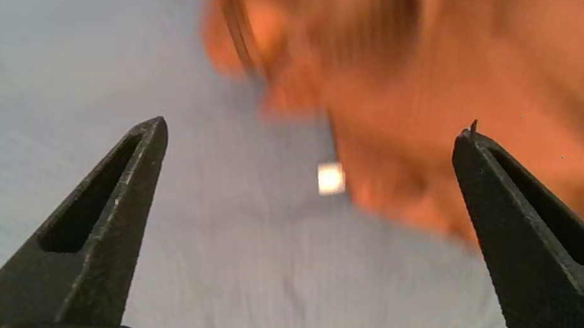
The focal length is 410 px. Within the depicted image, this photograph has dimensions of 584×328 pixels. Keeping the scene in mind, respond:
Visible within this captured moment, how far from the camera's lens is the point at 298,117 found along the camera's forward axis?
0.258m

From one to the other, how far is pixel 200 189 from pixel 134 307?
3.64 inches

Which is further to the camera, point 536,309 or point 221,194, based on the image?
point 221,194

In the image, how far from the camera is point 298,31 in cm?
22.0

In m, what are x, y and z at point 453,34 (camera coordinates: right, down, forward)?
(0.082, -0.066, 0.209)

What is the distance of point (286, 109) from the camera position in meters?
0.252

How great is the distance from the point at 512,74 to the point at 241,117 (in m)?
0.152

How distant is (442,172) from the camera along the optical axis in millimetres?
246

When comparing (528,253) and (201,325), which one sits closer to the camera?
(528,253)

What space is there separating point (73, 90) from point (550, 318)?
241 mm

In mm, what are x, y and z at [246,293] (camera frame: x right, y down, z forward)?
(-31, 88, 283)

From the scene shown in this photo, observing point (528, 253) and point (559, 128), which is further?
point (559, 128)

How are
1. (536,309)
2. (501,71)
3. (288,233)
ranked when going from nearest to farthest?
(536,309), (501,71), (288,233)

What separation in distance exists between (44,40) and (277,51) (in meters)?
0.129

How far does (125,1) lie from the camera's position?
0.223 meters

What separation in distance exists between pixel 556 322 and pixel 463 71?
0.165 meters

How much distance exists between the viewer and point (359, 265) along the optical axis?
29.2cm

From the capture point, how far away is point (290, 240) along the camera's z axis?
0.277 metres

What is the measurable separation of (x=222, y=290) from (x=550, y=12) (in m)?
0.250

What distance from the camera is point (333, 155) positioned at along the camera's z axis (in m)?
0.267

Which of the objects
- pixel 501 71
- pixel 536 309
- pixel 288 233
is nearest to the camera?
pixel 536 309

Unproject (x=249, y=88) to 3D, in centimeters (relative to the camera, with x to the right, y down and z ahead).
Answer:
(-2.6, -4.6, 24.9)

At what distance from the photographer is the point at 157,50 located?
233 millimetres
